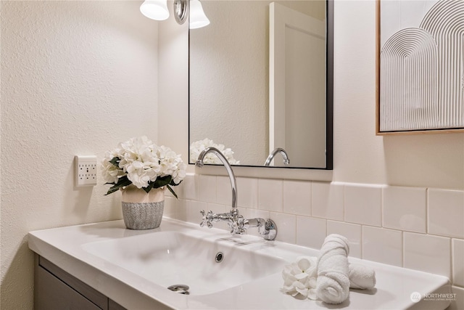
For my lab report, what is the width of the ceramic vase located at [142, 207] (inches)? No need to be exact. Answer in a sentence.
The real width of the ceramic vase located at [142, 207] is roughly 5 inches.
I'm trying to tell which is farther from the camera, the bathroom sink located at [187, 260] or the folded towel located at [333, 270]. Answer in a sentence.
Of the pair the bathroom sink located at [187, 260] and the folded towel located at [333, 270], the one farther out is the bathroom sink.
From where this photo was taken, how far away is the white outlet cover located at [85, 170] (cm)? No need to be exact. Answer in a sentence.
From where the picture was taken, the white outlet cover located at [85, 170] is about 171 centimetres away.
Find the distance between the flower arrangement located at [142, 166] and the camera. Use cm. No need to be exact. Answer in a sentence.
Looking through the camera, the flower arrangement located at [142, 166] is about 156 centimetres away.
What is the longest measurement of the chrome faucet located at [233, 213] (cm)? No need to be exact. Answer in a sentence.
The span of the chrome faucet located at [233, 213] along its longest direction is 32 centimetres.
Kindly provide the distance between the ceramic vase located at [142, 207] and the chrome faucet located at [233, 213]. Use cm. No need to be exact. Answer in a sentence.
The vector from the ceramic vase located at [142, 207] to the chrome faucet located at [233, 213] has a length of 34 centimetres.
